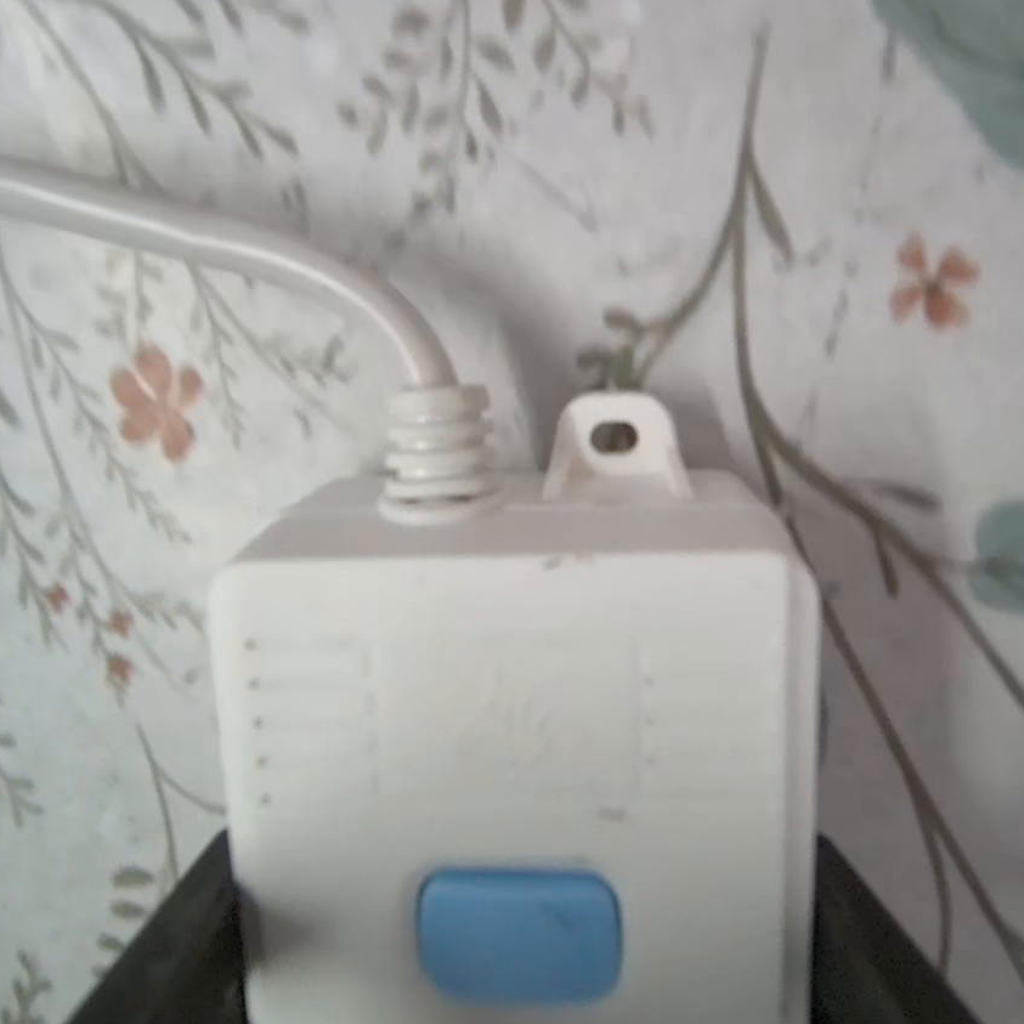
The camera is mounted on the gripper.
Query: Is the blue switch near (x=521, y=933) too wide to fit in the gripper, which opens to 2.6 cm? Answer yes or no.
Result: No.
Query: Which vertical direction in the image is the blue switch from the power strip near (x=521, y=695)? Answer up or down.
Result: down
